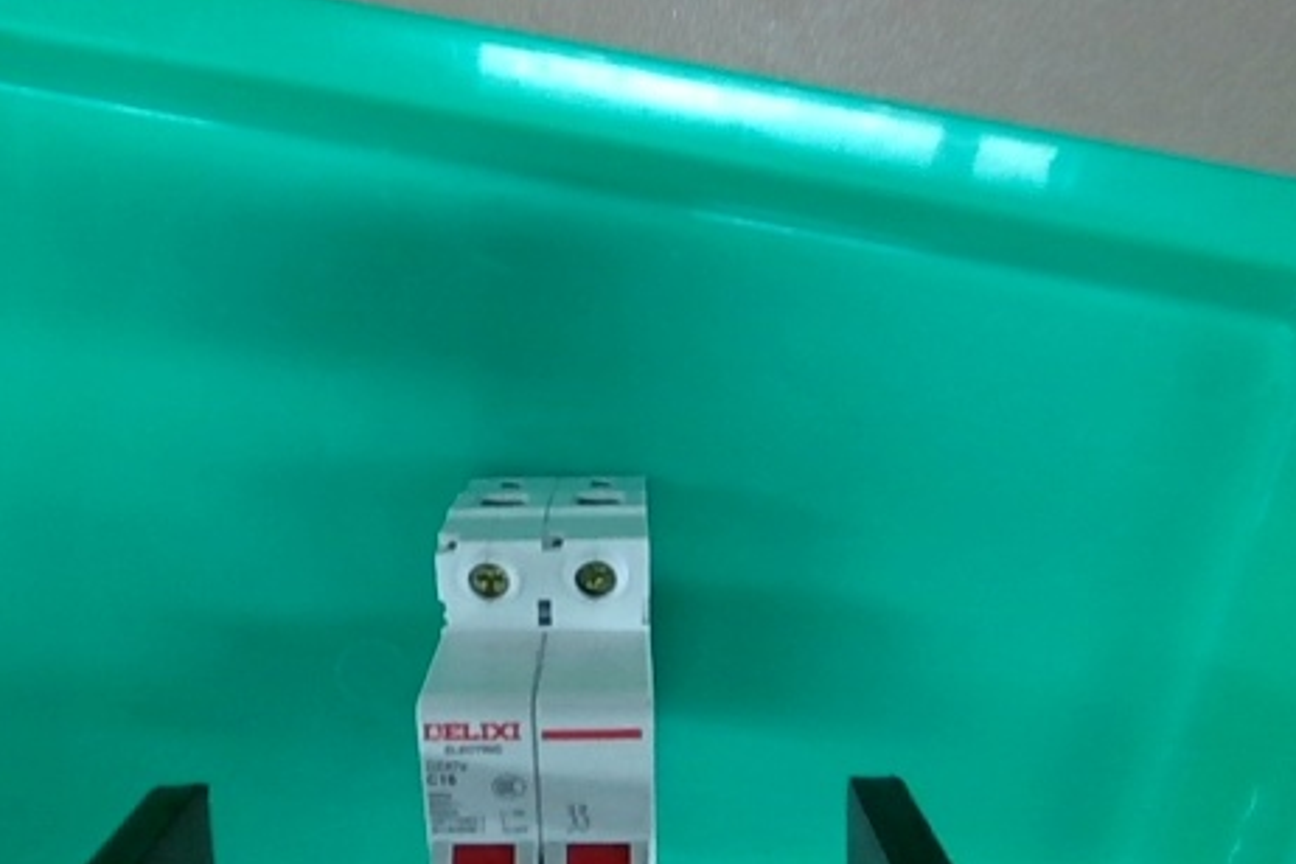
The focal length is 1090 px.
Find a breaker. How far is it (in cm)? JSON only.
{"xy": [534, 716], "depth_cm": 16.1}
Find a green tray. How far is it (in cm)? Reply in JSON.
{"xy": [130, 290], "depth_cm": 21.4}
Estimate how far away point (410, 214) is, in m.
0.208
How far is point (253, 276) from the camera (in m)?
0.212
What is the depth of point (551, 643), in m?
0.175
